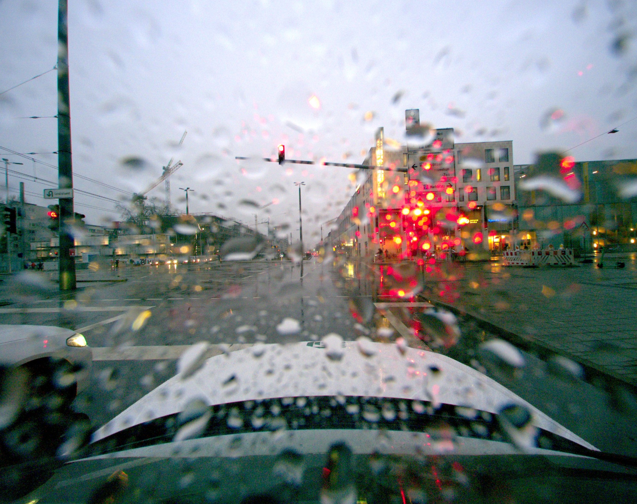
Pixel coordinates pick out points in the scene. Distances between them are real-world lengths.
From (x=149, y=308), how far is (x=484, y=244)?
5184 cm

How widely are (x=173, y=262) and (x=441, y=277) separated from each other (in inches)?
2312

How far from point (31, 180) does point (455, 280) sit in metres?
18.1

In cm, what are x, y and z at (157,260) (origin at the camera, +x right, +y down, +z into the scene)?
(-4468, 259, 6450)

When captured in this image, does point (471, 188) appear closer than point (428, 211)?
Yes

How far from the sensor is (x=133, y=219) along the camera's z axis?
2901 inches

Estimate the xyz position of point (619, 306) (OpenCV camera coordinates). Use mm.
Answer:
(6478, 1194, 5199)

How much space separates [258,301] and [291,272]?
32.6 m

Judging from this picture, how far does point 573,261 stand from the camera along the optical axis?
47.4 feet

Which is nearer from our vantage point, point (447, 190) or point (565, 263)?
point (447, 190)

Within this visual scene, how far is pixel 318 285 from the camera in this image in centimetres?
1049

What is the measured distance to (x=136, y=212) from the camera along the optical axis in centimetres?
7484

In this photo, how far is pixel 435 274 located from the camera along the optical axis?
13604 mm

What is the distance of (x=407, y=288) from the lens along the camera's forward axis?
9.63 meters

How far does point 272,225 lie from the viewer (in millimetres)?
39173

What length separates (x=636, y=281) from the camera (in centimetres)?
796

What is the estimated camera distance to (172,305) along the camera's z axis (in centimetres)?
687

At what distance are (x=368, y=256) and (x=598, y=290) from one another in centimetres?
4434

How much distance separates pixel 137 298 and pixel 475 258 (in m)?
26.4

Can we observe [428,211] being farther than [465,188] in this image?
Yes

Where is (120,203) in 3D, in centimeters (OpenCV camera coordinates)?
(-945, -215, 1111)

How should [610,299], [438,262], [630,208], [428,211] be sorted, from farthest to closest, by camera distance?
[630,208] > [428,211] > [438,262] > [610,299]

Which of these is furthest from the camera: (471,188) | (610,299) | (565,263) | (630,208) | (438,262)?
(630,208)
